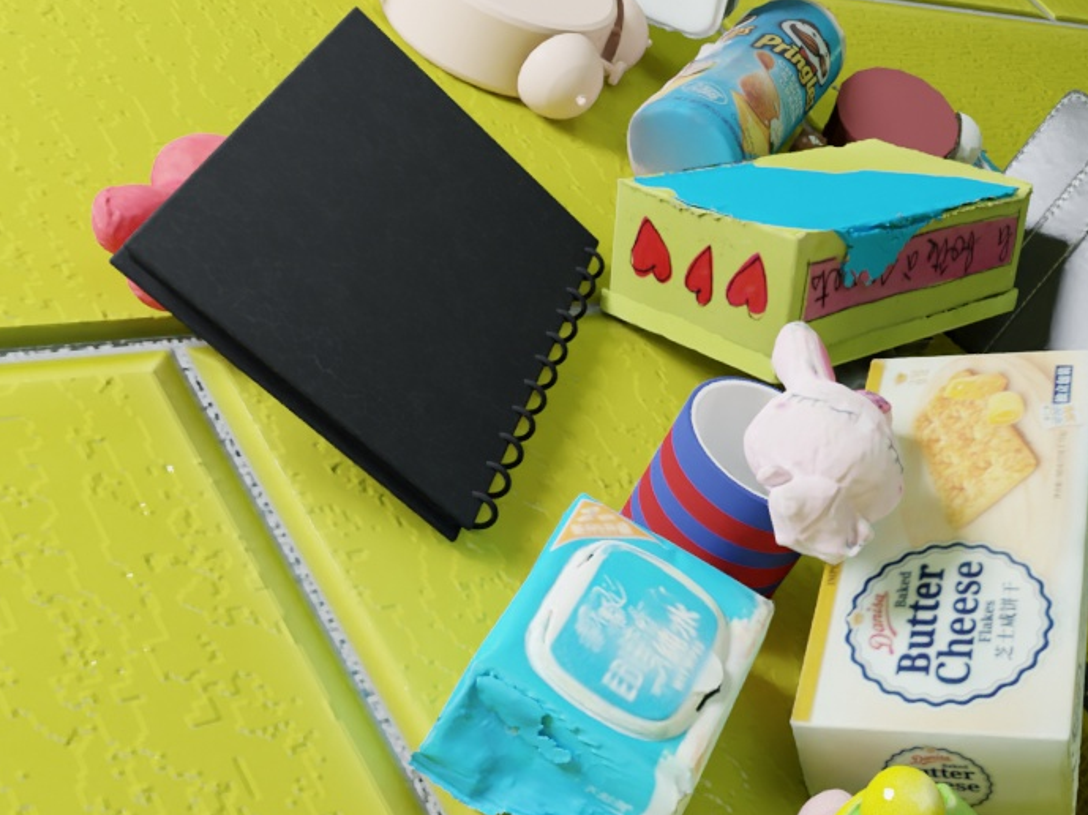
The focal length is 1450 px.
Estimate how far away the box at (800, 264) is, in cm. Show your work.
Edge pixels: (602, 296), (1024, 228)
Real size ≈ 22.4 cm
Size in pixels = √((1024 − 602)² + (296 − 228)²) = 427 px
Distance = focal length × real size ÷ size in pixels = 1450 × 22.4 ÷ 427 = 76.1 cm
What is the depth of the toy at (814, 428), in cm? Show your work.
Edge pixels: (806, 323), (806, 555)
Real size ≈ 9.0 cm
Size in pixels = 555 − 323 = 232 px
Distance = focal length × real size ÷ size in pixels = 1450 × 9.0 ÷ 232 = 56.2 cm
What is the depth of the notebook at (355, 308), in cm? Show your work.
Edge pixels: (164, 200), (497, 513)
Real size ≈ 19.7 cm
Size in pixels = √((497 − 164)² + (513 − 200)²) = 457 px
Distance = focal length × real size ÷ size in pixels = 1450 × 19.7 ÷ 457 = 62.5 cm
